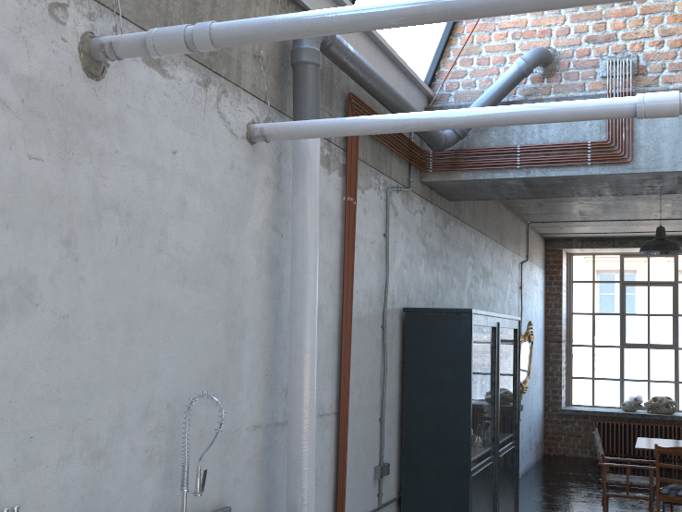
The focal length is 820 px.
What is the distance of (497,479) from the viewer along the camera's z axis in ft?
24.1

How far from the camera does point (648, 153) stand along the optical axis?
6.55 m

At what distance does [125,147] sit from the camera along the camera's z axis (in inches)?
129

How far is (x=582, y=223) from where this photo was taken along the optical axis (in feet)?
42.1

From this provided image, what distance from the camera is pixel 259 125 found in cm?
423

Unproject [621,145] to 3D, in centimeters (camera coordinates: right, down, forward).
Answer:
(226, -89, 660)

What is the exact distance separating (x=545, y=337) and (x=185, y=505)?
12178mm

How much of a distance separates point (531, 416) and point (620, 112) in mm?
10412

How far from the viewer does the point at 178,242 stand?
362 centimetres

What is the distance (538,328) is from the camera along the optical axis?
14043 millimetres

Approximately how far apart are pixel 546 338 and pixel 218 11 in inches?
472

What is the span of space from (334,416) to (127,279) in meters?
2.38

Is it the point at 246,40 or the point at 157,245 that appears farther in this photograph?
the point at 157,245

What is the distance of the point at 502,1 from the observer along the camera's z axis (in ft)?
8.17

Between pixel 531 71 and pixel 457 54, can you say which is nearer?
pixel 531 71

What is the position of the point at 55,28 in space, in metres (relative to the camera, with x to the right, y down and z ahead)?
(-1.00, -0.80, 2.90)

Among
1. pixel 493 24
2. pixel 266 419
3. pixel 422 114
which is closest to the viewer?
pixel 422 114

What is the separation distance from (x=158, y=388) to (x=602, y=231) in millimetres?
11554

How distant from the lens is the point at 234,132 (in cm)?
410

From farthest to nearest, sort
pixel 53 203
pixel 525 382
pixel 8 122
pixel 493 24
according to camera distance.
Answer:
pixel 525 382, pixel 493 24, pixel 53 203, pixel 8 122

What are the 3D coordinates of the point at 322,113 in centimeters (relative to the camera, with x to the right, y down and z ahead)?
(-12, -90, 516)

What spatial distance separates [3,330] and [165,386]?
3.22 ft

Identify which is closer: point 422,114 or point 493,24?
point 422,114
